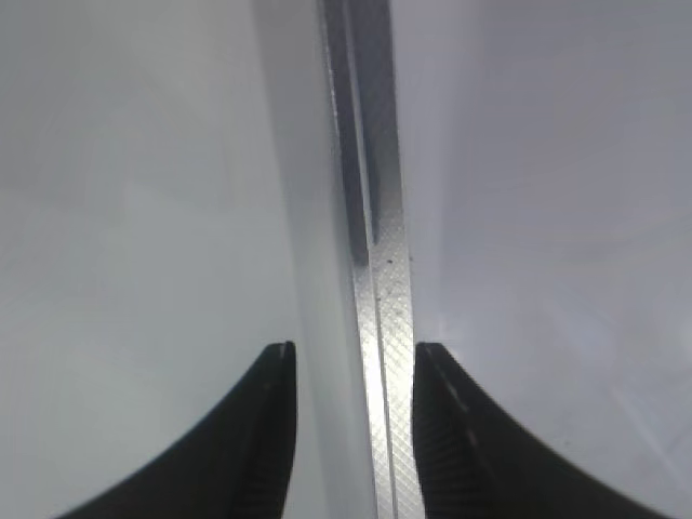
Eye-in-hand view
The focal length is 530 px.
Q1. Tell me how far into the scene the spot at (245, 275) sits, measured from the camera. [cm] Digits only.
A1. 15

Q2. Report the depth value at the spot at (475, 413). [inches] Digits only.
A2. 3

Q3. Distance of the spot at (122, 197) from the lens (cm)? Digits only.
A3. 14

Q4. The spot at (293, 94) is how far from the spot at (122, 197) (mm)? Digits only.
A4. 54

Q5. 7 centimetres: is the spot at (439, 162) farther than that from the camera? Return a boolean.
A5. true

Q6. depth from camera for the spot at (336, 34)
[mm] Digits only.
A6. 133

